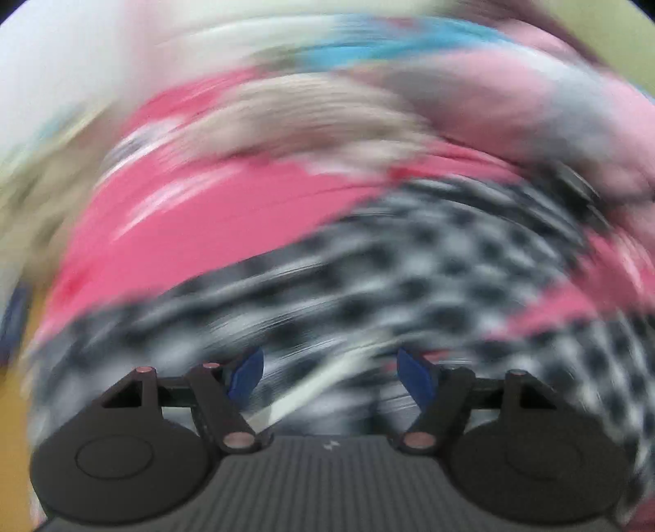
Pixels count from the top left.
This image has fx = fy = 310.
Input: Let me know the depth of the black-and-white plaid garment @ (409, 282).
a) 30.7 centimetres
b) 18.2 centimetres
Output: a
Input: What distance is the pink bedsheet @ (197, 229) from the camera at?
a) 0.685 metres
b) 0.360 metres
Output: b
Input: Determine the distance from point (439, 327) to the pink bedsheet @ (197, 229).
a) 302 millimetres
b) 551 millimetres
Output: a
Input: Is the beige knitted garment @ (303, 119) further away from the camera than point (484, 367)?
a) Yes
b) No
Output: a
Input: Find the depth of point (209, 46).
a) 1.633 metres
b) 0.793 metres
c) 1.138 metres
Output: b
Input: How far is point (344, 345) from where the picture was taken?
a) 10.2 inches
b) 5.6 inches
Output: a
